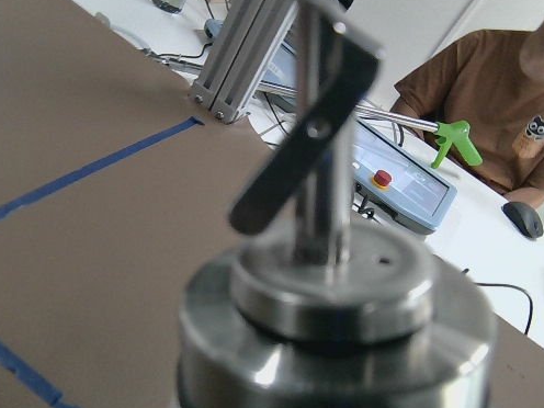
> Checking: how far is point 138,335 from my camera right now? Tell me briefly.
Point 138,335 lies at roughly 34.2 cm from the camera.
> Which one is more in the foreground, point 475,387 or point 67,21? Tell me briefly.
Of the two, point 475,387 and point 67,21, the one nearest the camera is point 475,387.
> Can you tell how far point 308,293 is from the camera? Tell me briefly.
Point 308,293 sits 12.2 cm from the camera.
